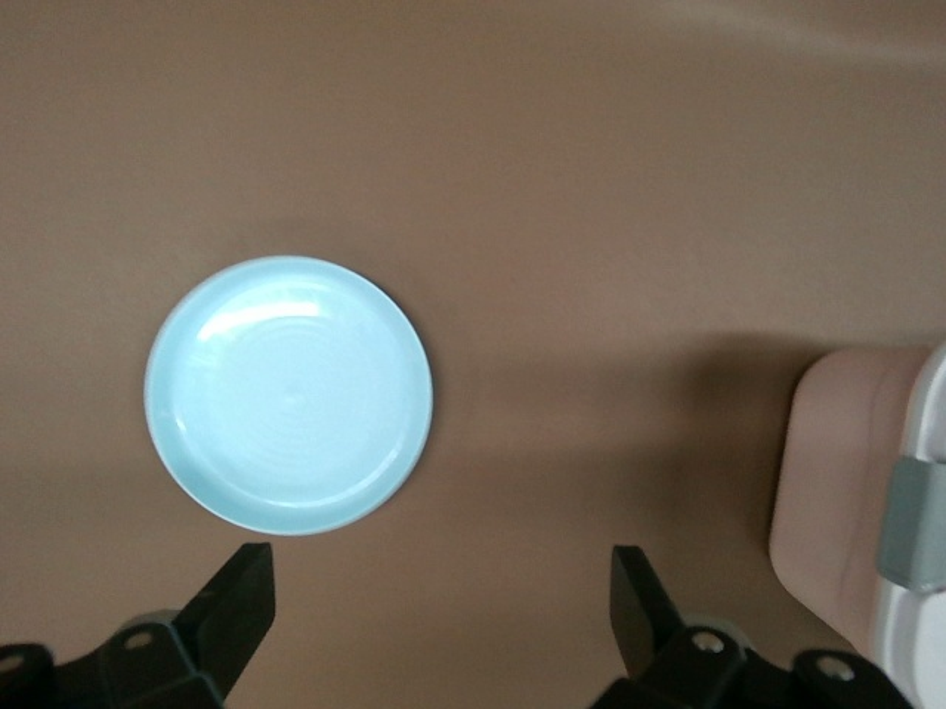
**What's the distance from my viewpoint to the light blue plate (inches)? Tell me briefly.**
Estimated at 15.5 in.

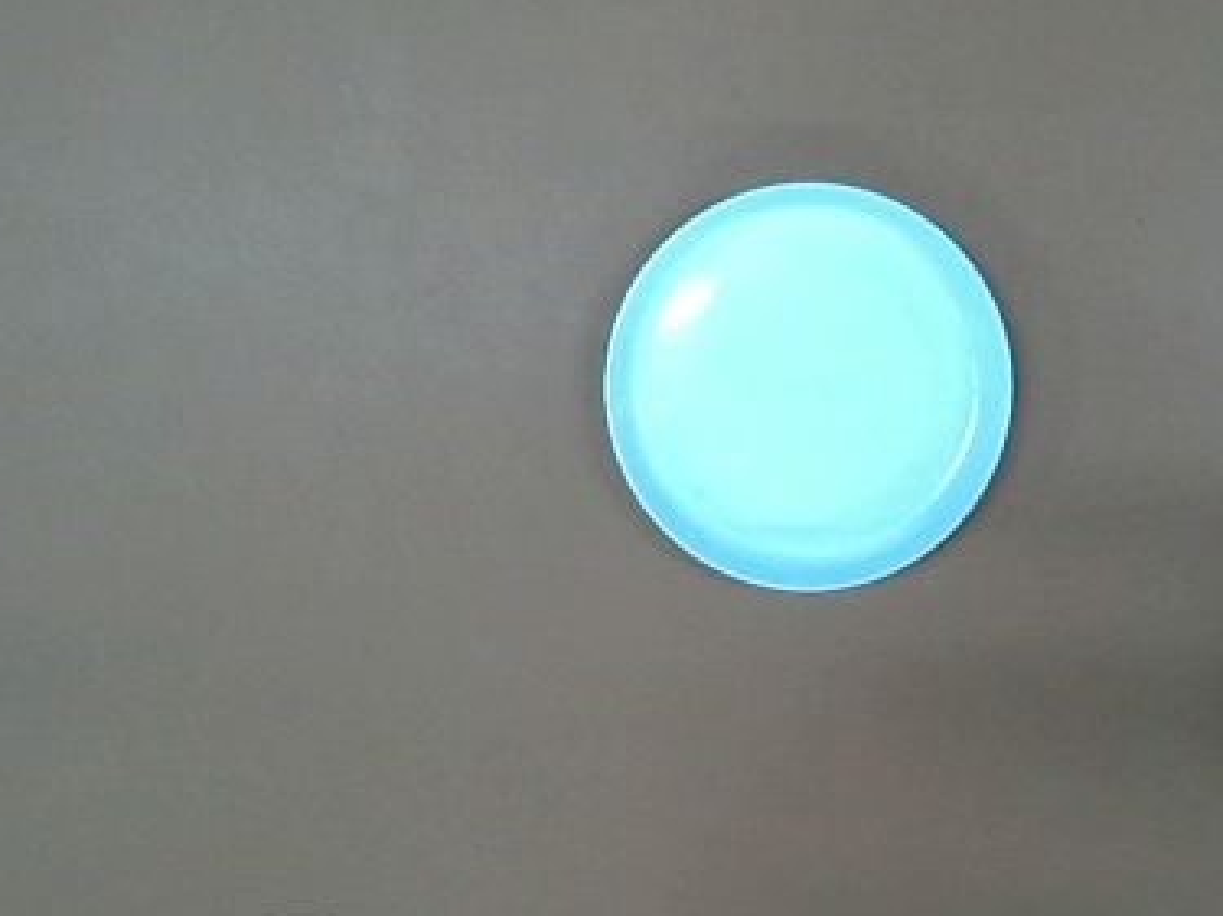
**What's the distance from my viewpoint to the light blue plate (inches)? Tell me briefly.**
Estimated at 23.2 in.

